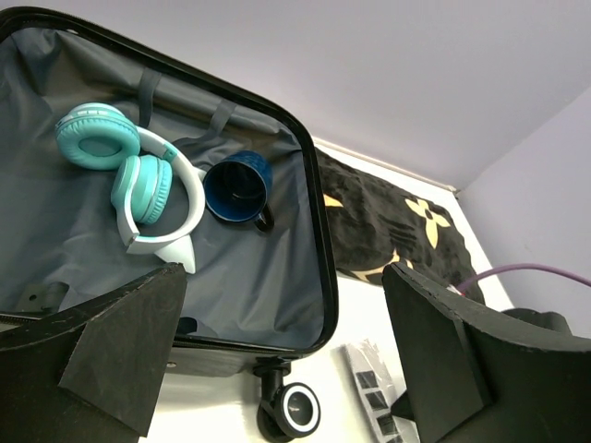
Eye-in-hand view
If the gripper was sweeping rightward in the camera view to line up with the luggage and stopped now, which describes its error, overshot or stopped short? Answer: overshot
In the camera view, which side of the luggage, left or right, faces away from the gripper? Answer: left
